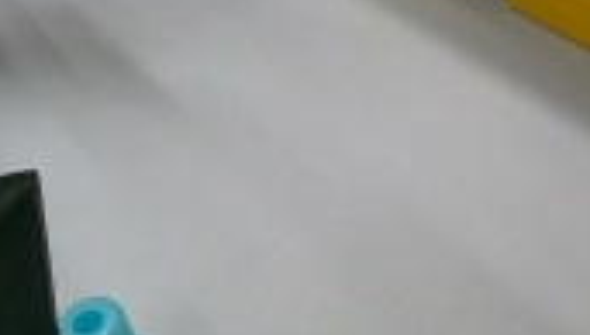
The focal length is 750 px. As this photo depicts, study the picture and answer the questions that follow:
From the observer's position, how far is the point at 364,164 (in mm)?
276

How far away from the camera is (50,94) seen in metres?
0.336

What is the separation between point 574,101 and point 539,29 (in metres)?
0.055

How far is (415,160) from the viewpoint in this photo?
0.275m

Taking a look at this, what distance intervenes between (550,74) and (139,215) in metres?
0.174

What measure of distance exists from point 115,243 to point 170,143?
0.053m

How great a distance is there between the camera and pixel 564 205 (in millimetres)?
249

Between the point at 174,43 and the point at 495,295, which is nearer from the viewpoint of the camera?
the point at 495,295

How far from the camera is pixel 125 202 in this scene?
27.7 centimetres

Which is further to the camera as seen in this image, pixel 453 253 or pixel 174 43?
pixel 174 43

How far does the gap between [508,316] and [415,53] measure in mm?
143

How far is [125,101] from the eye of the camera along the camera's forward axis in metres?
0.325

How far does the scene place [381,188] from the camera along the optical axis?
0.266 meters

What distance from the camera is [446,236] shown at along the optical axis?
24.5cm

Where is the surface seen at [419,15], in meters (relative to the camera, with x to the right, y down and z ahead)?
(0.059, -0.072, 0.351)

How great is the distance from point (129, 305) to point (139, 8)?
0.636 feet

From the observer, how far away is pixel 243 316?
0.232m

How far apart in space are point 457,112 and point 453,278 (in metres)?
0.084

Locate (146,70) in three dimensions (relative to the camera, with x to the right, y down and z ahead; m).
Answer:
(-0.066, -0.044, 0.342)

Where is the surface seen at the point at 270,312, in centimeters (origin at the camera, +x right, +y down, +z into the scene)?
(-0.7, 4.4, 23.1)

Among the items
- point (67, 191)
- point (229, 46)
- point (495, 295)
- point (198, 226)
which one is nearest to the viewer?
point (495, 295)

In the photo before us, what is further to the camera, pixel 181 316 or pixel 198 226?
pixel 198 226

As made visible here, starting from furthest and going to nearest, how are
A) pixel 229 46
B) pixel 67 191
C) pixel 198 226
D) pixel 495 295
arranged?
pixel 229 46 → pixel 67 191 → pixel 198 226 → pixel 495 295
